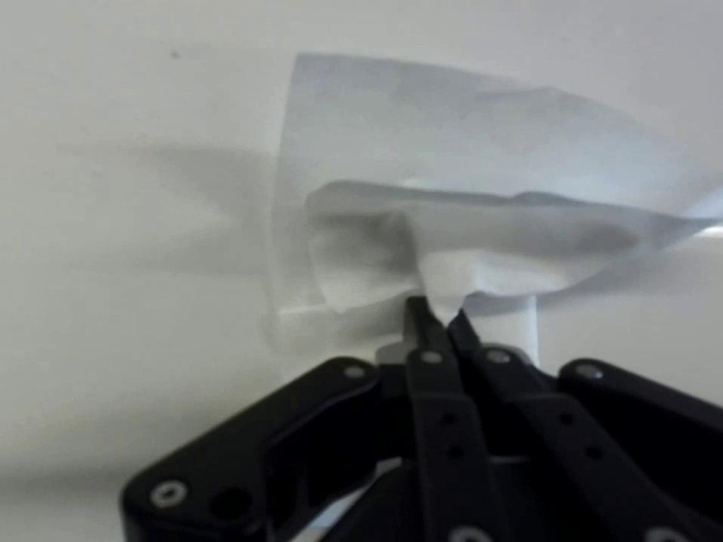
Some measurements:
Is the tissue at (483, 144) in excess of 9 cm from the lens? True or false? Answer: True.
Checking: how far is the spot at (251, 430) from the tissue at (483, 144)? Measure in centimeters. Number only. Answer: 10.3
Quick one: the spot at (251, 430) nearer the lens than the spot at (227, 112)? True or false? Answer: True.
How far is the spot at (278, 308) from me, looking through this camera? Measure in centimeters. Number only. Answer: 16.2
